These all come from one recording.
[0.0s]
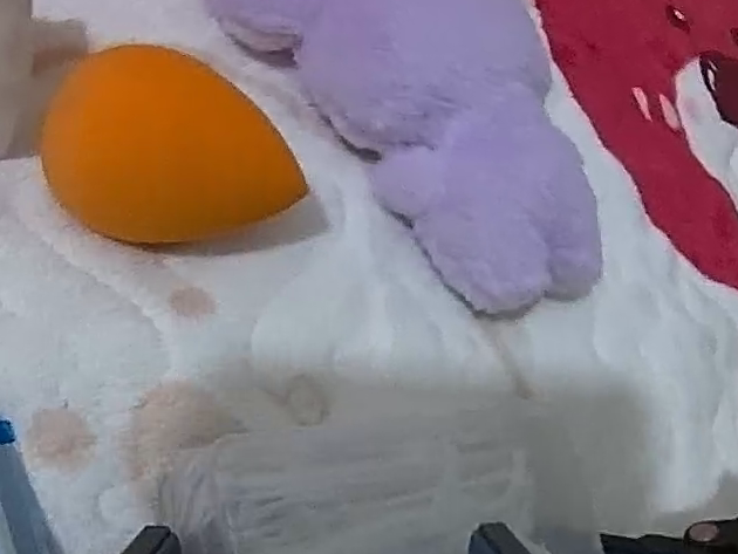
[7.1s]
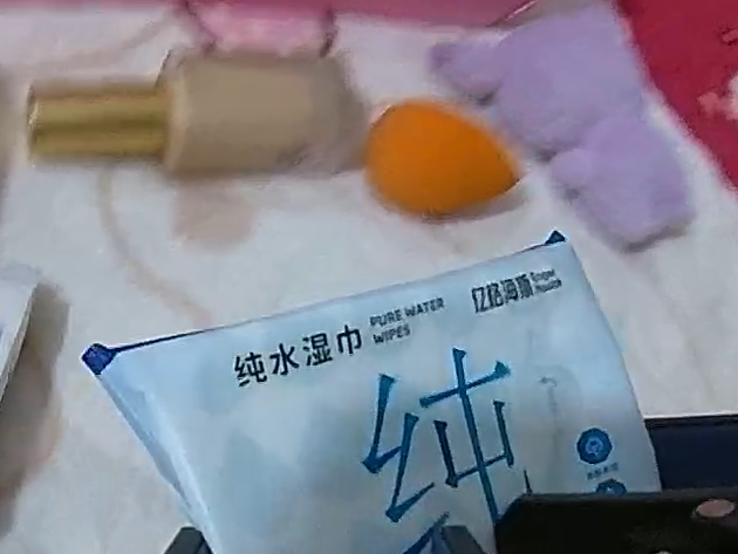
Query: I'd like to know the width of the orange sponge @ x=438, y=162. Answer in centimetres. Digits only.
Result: 5.4
